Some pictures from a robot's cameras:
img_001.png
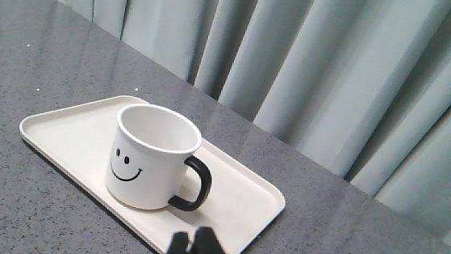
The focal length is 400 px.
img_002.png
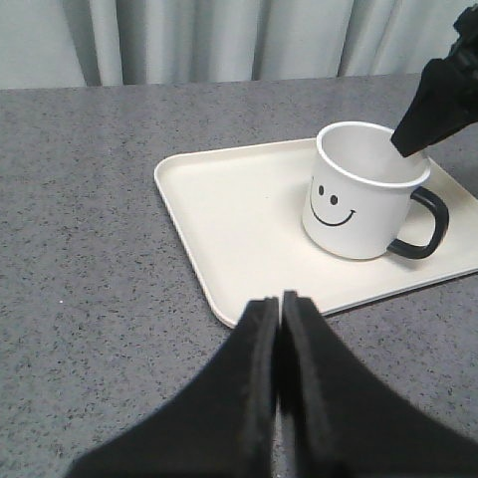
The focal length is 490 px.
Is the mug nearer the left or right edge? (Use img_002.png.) right
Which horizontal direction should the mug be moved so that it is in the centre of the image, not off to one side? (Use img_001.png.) right
